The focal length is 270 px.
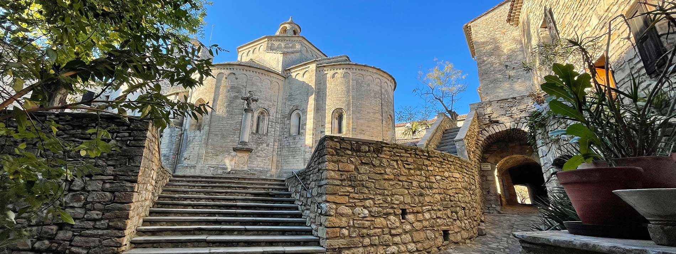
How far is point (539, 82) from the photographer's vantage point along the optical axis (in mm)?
8406

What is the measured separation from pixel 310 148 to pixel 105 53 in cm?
1134

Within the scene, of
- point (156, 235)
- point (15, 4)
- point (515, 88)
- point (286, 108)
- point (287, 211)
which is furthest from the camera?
point (286, 108)

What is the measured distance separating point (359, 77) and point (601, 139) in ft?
43.7

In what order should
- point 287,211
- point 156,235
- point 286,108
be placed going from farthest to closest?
point 286,108 > point 287,211 > point 156,235

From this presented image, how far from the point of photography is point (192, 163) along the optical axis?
518 inches

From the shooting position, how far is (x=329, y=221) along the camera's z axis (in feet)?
13.9

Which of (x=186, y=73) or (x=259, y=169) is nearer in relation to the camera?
(x=186, y=73)

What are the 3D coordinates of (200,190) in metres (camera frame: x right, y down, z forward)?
(-3.03, 1.40, 5.89)

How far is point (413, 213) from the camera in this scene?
5.11 m

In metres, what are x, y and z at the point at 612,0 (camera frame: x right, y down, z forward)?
(4.48, -2.06, 4.35)

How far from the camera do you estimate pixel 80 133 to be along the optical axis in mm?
3896

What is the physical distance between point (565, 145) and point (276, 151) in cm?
1237

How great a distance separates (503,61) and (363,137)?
25.7 ft

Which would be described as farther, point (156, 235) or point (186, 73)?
point (156, 235)

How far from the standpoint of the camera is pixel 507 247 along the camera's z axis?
17.2 ft

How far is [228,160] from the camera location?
13211 millimetres

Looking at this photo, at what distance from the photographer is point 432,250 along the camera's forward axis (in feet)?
17.0

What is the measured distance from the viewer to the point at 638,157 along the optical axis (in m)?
1.64

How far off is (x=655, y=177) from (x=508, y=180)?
13.6 meters

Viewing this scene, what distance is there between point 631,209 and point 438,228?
170 inches

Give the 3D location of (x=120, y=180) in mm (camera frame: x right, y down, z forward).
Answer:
(-3111, 769, 3809)
